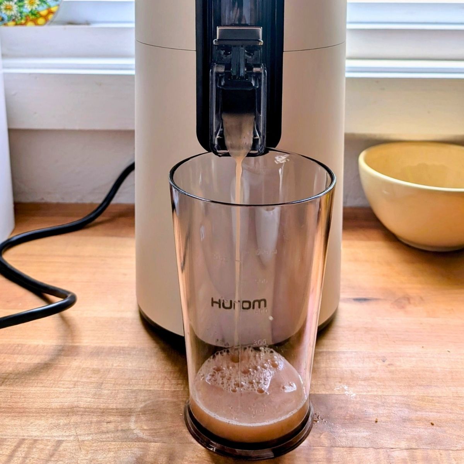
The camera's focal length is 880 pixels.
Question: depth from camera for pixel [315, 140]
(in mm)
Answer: 565 millimeters

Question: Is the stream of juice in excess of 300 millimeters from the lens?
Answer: yes

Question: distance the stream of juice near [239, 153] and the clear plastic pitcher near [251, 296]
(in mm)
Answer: 88 millimeters

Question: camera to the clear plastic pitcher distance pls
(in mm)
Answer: 539 millimeters

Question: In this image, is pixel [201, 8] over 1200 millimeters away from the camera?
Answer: no

